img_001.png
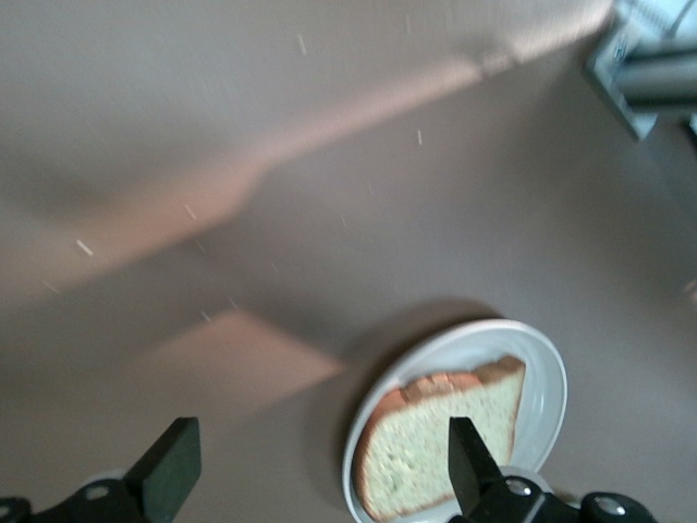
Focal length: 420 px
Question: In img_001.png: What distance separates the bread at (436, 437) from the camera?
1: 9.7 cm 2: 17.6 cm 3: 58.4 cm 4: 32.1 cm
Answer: 4

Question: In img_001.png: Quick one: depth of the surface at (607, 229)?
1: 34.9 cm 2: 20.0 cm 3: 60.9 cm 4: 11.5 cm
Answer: 1

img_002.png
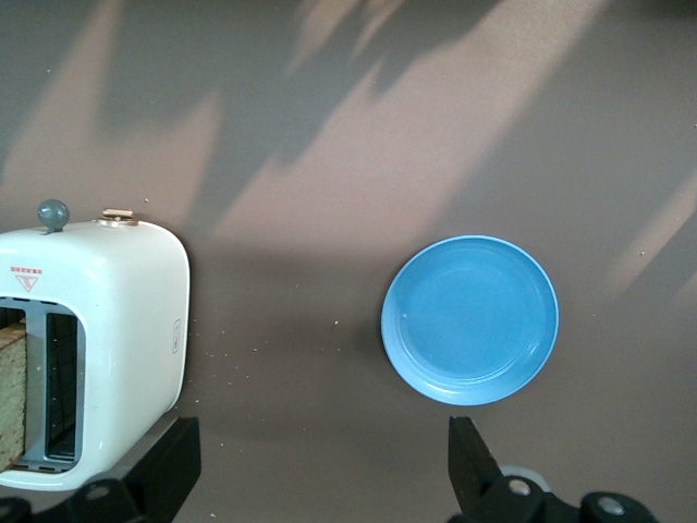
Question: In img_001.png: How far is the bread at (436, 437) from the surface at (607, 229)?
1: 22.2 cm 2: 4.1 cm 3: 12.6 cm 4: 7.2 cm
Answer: 1

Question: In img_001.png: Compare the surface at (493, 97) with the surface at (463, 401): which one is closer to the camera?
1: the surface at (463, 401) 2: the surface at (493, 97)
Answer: 2

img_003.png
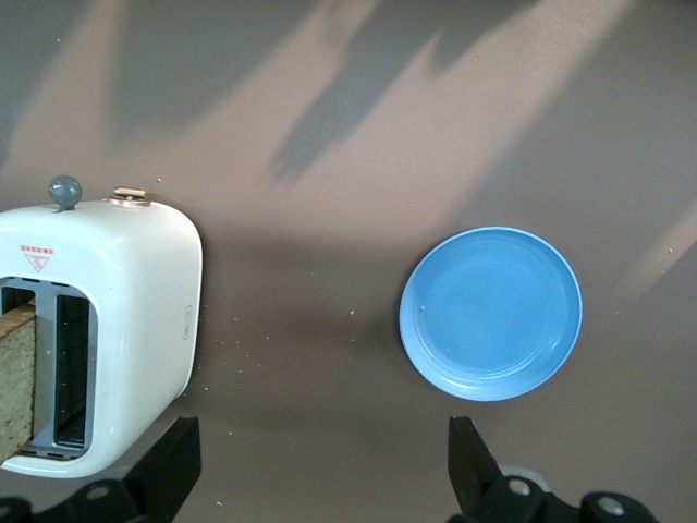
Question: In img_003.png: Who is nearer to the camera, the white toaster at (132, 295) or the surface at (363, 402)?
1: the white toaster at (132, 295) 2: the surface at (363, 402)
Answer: 1

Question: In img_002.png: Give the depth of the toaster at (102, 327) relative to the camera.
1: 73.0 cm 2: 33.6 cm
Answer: 2

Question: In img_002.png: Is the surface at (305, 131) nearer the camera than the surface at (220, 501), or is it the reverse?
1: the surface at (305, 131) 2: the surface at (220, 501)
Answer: 1

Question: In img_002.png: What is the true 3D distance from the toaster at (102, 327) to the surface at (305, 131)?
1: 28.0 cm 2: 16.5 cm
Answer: 1

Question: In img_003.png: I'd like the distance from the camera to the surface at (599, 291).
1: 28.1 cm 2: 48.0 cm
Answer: 2

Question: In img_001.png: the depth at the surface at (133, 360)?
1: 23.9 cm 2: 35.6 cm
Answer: 1

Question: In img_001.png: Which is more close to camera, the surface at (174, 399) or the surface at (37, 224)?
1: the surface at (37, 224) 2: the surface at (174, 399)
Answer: 1

